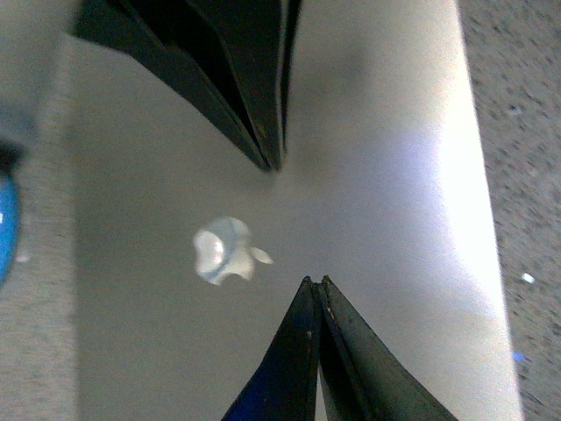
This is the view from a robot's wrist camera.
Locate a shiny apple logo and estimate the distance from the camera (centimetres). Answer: (223, 251), 18 cm
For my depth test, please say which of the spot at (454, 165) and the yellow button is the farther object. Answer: Not found
